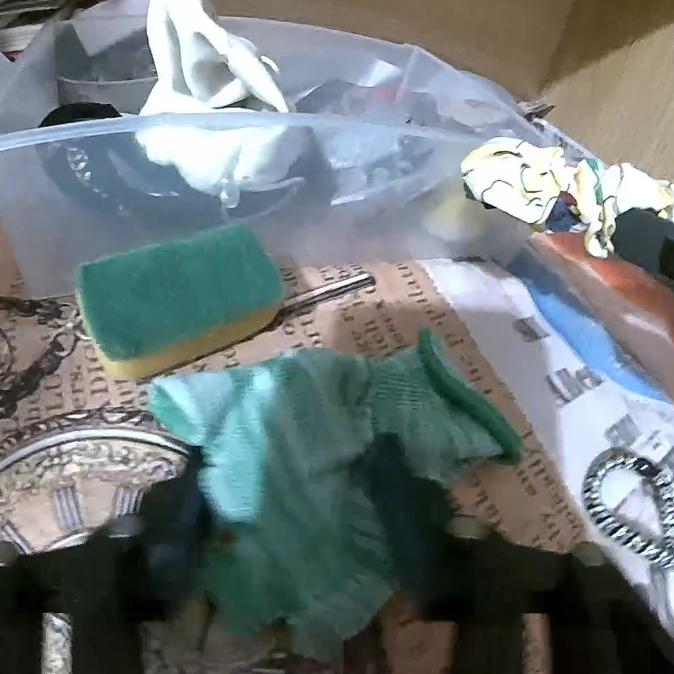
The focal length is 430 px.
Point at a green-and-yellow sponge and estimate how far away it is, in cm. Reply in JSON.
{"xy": [179, 305], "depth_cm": 12.5}
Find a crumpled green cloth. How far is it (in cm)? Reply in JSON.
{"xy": [298, 459], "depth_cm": 10.3}
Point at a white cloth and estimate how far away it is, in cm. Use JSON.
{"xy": [200, 74], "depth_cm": 13.8}
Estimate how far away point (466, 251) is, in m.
0.216
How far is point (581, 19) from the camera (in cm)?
30.8
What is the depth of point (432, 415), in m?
0.127
